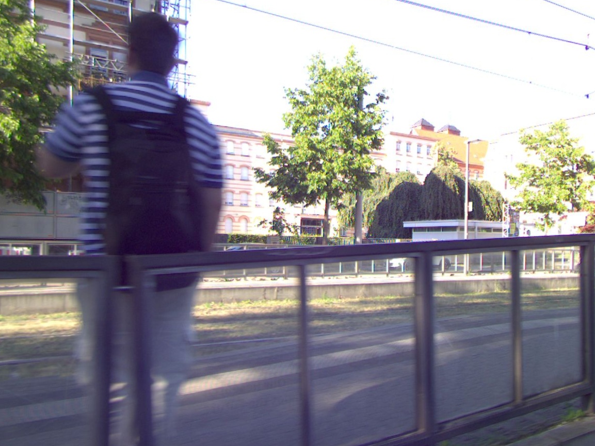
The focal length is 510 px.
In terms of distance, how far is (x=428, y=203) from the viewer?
153 feet

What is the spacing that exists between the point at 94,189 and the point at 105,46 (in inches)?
19.0

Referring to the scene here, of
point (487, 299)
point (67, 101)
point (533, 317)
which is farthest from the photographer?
point (487, 299)

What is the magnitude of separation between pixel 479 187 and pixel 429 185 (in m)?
7.43

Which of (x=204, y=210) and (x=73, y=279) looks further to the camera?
(x=204, y=210)

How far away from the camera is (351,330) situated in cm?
740

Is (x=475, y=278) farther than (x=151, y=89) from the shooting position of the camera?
Yes

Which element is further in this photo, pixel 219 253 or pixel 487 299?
pixel 487 299

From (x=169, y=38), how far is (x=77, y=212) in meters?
0.66

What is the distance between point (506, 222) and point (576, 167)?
31.7ft

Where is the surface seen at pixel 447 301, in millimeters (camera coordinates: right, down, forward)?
(3304, 1675, 11021)

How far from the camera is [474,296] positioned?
12.1 meters

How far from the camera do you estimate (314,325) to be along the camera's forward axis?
25.8 ft

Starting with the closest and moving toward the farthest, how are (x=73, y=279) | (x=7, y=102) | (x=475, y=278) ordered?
1. (x=73, y=279)
2. (x=475, y=278)
3. (x=7, y=102)

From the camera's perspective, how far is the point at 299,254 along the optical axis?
1.85m

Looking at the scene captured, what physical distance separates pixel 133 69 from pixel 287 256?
0.82 m

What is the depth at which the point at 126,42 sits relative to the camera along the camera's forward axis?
183 cm

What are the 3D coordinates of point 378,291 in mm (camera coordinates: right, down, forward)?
(2069, 1673, 12860)

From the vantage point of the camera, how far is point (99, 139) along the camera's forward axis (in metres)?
1.62

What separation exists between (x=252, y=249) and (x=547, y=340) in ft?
11.0

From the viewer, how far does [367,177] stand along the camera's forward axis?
27145 millimetres

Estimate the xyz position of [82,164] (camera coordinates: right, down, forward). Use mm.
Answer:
(-716, -185, 1729)

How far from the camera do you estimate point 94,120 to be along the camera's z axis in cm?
165
